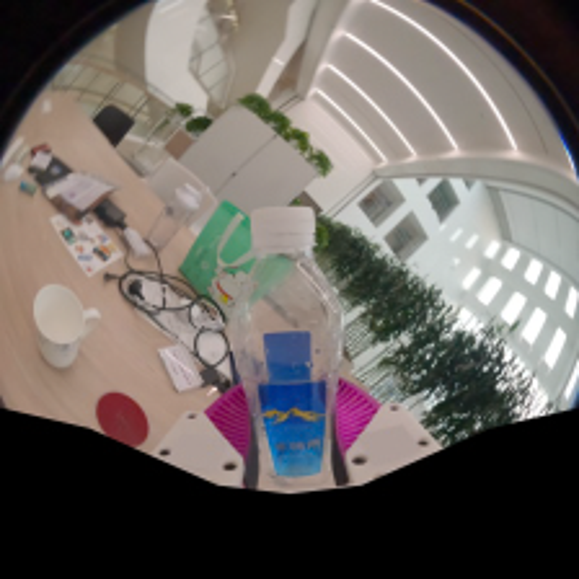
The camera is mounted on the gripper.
The spot at pixel (342, 239) is at a depth of 4.78 m.
Straight-line distance, the spot at pixel (350, 314) to the spot at pixel (342, 239): 2.02 m.
Looking through the camera, the spot at pixel (352, 293) is about 3.63 m away.
The spot at pixel (443, 425) lies at a distance from the spot at pixel (370, 337) of about 1.65 m.
The segment joining the spot at pixel (352, 293) and the spot at pixel (226, 169) has a length of 2.69 m.
The spot at pixel (109, 350) is at a depth of 0.27 m.
